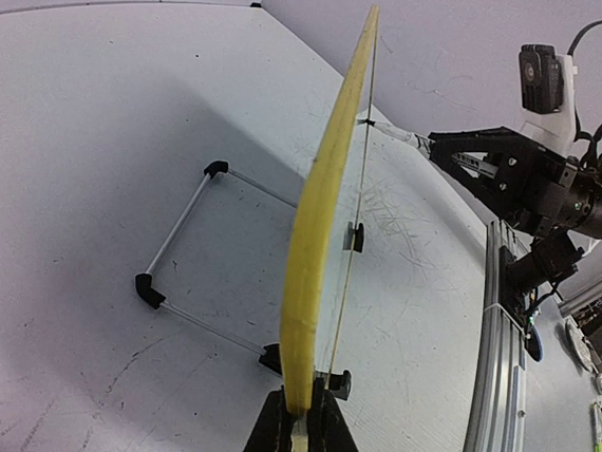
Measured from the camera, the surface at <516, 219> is 9.5 inches away.
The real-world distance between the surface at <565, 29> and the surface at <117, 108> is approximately 30.3 inches.
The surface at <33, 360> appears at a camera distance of 6.2 inches.
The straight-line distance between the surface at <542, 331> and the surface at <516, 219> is 20.9 inches.
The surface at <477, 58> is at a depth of 24.1 inches.
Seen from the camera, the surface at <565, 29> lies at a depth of 19.5 inches.
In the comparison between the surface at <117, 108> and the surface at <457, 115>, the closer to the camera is the surface at <117, 108>.
